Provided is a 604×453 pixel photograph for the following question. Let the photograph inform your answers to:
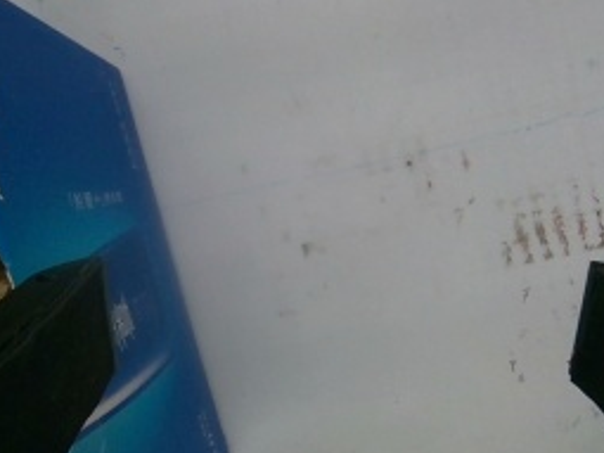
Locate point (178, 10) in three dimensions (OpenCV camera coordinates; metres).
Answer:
(-0.069, -0.119, 0.287)

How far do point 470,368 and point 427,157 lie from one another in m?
0.130

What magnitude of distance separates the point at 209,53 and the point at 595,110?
219 millimetres

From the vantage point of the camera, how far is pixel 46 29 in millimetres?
202

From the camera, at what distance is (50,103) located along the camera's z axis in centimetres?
18.9

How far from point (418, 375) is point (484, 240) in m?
0.090

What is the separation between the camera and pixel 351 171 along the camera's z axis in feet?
0.975

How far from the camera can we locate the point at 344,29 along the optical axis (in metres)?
0.288

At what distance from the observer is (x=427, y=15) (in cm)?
28.7

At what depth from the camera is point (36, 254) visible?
0.505ft

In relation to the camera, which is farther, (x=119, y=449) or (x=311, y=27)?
(x=311, y=27)

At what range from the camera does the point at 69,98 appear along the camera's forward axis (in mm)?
208

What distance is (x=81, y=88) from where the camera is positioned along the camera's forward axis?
0.226m

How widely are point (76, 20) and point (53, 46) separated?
0.313ft

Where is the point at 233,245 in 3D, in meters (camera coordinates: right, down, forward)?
(-0.041, 0.011, 0.302)

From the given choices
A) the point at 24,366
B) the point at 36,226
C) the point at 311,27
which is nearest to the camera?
the point at 24,366

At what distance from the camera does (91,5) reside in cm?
28.7

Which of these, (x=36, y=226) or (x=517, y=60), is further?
(x=517, y=60)

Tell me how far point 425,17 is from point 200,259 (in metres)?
0.186

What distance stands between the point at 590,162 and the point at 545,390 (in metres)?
0.138

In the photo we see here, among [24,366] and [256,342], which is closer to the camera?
[24,366]

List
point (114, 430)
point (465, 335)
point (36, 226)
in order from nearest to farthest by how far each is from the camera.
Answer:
point (36, 226)
point (114, 430)
point (465, 335)

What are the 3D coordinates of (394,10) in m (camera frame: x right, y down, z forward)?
(0.050, -0.118, 0.287)
